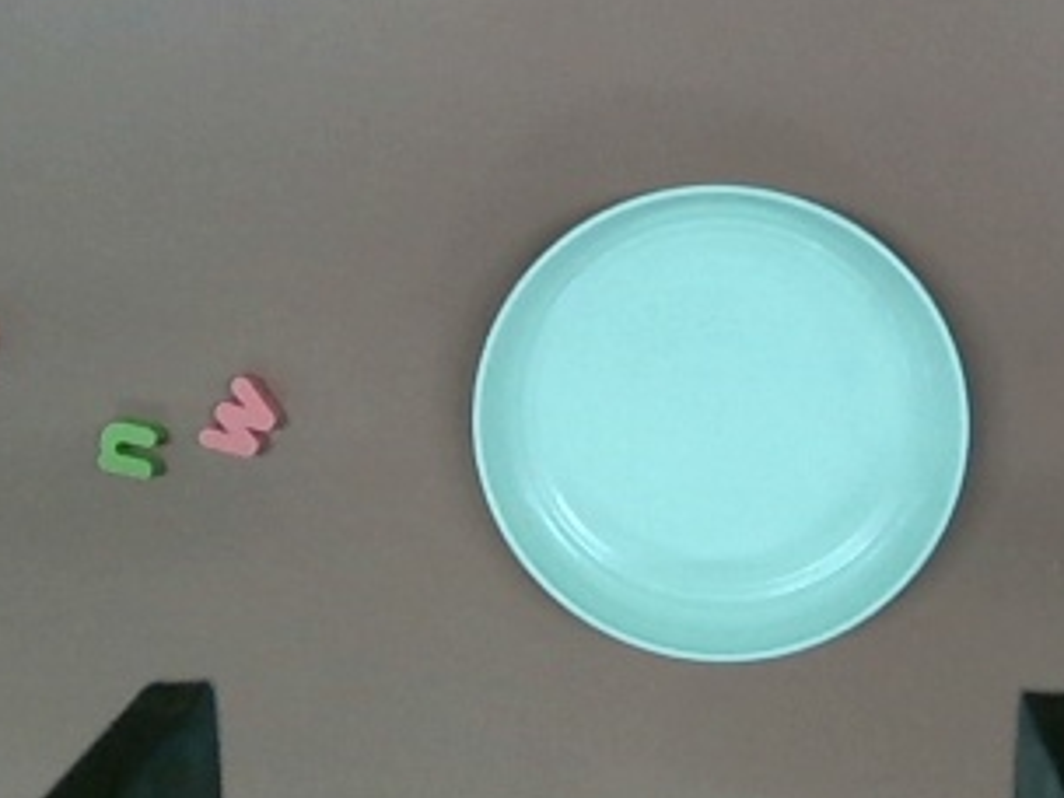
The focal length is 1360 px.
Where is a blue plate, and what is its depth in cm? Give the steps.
Pixel: (722, 390)
Edges: (474, 423), (967, 423)
Apparent size = 967 - 474 = 493 px
Actual size: about 19.8 cm
Depth = focal length * actual size / apparent size = 1360 * 19.8 / 493 = 54.6 cm
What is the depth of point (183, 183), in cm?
56.0
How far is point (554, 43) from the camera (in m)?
0.543
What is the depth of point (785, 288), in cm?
55.1
